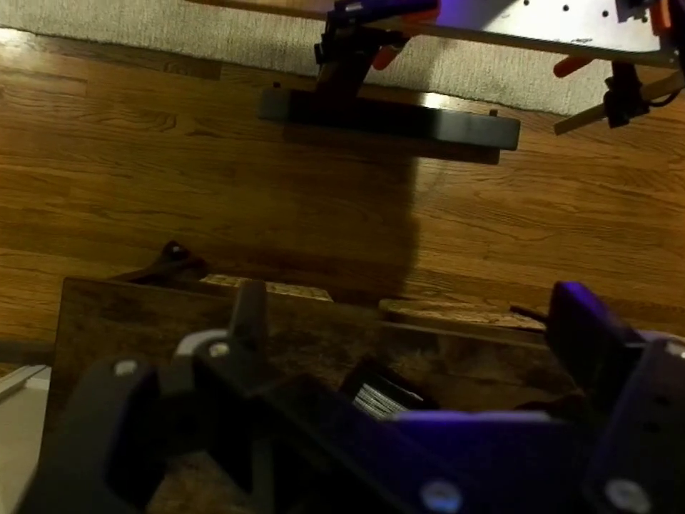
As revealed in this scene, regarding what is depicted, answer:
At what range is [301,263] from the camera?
1499mm

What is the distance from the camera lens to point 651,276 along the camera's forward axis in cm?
160.5

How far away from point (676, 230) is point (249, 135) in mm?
1278

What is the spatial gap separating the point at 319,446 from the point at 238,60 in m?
1.481

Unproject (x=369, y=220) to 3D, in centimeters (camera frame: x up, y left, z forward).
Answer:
(10.6, -7.7, 151.3)

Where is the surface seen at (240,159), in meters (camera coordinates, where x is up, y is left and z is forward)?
(0.276, 0.291, 1.465)

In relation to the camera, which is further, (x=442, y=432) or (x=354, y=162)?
(x=354, y=162)

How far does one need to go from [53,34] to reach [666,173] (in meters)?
1.774

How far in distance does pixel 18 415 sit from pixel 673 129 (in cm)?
189.6

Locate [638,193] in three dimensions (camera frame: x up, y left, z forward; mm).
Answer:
(184, -861, 1583)

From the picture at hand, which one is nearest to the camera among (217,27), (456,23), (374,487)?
(374,487)

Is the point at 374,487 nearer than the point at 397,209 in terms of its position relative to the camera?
Yes

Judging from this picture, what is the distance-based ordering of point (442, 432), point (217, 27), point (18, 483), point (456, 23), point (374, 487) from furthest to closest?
1. point (217, 27)
2. point (18, 483)
3. point (456, 23)
4. point (442, 432)
5. point (374, 487)

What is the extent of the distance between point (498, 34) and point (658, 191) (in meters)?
1.283

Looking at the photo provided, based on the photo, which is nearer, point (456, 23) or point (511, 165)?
point (456, 23)

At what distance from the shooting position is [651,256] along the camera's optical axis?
1.600 meters

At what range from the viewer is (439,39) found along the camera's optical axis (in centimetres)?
145.4

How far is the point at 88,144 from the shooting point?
1.421m

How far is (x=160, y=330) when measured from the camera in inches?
24.86

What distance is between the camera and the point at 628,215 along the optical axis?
1.585 metres

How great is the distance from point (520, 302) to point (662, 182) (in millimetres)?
540

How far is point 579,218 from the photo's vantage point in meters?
1.572

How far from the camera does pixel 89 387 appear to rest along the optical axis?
0.330 ft
